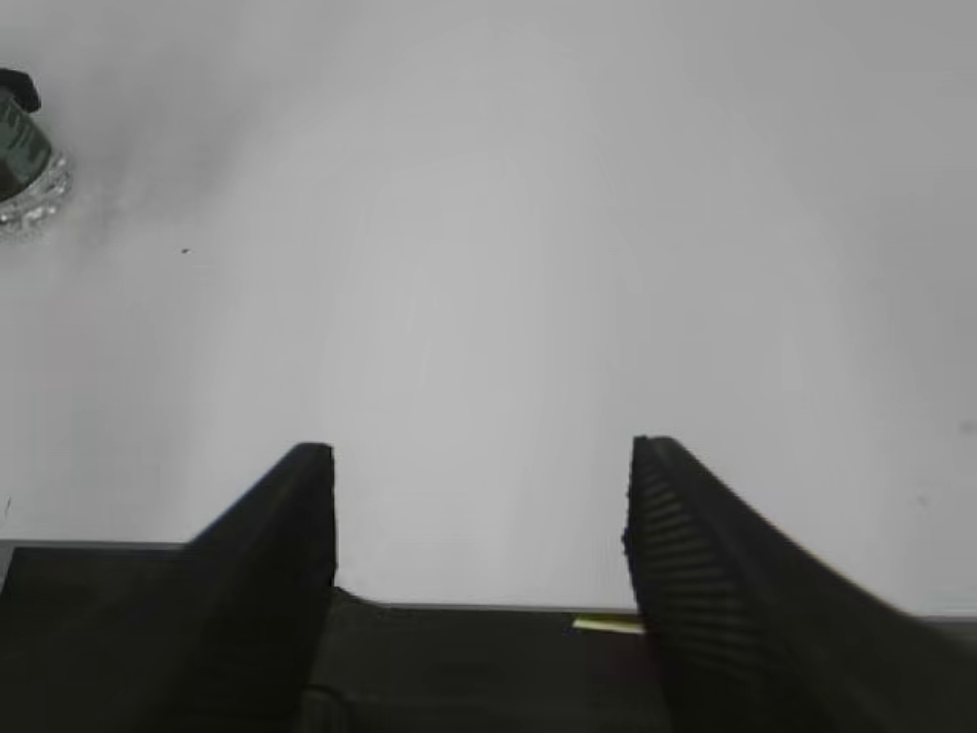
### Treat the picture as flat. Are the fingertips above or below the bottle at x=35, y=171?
The fingertips appear below the bottle at x=35, y=171 in the picture.

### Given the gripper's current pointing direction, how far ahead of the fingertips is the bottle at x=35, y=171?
Only counting the approach direction, the bottle at x=35, y=171 is forward of the fingertip plane by 30.2 cm.

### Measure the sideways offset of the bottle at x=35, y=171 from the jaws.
Relative to the jaws, the side-to-side position of the bottle at x=35, y=171 is 22.9 cm to the left.

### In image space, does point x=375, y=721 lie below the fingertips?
Yes.

